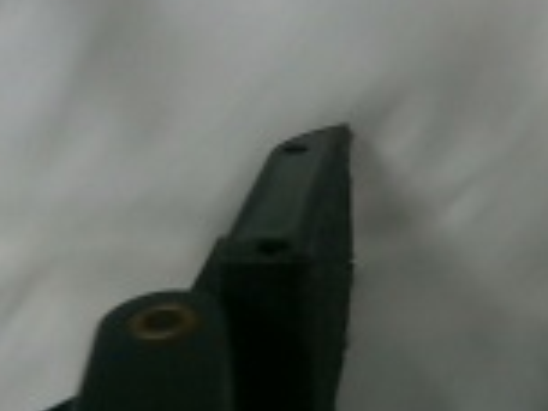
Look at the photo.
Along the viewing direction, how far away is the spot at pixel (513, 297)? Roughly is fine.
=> That's 14 centimetres.
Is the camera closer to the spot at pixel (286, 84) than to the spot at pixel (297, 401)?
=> nope
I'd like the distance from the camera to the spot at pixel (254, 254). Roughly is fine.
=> Approximately 8 centimetres.
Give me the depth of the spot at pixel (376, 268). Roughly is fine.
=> I'd estimate 14 centimetres.
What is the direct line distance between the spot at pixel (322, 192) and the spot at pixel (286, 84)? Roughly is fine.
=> They're about 7 centimetres apart.
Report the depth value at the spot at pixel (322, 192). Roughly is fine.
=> Its depth is about 9 centimetres.
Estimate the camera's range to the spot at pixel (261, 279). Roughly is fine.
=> Roughly 8 centimetres.
